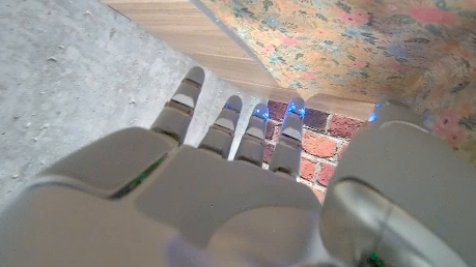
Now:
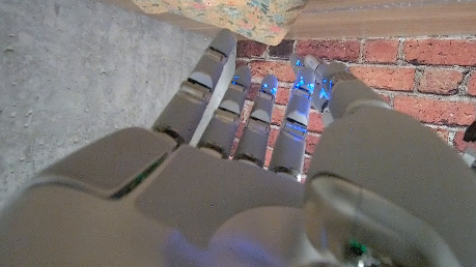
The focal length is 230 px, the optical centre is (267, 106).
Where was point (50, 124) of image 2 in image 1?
[60, 144]
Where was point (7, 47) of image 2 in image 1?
[52, 56]
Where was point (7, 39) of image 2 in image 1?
[55, 50]
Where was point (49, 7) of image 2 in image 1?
[105, 30]
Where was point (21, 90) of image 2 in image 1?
[46, 101]
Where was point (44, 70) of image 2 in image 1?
[76, 87]
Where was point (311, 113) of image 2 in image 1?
hidden
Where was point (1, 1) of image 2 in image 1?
[65, 14]
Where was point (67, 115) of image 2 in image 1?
[82, 138]
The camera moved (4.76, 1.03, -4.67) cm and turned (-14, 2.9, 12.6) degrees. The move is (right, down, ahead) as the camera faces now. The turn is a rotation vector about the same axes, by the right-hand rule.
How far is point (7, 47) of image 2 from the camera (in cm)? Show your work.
Match in image 1: (52, 56)
Lens distortion: small
Corrected for the turn = (52, 56) rotated by (14, -2.9, -12.6) degrees = (1, 46)
Parallax in x = 1 − 7 = -6 px, too small to triangulate
Estimated depth ≈ 36.5 cm
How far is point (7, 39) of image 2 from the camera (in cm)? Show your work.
Match in image 1: (55, 50)
Lens distortion: small, but non-square pixels can throw off triangulation
Estimated depth ≈ 36.5 cm
